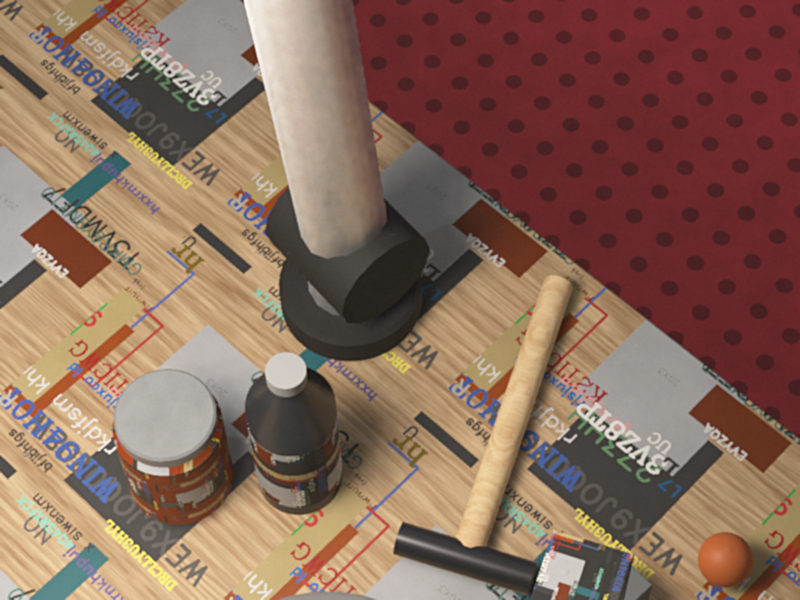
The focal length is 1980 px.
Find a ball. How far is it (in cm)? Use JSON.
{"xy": [725, 559], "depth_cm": 151.7}
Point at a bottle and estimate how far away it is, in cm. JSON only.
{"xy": [294, 436], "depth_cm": 147.0}
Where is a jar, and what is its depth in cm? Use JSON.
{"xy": [173, 446], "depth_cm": 148.4}
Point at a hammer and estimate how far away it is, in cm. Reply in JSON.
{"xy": [496, 465], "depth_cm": 157.6}
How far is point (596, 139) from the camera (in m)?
2.706
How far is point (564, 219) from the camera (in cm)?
264.3
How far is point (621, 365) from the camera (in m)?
1.647
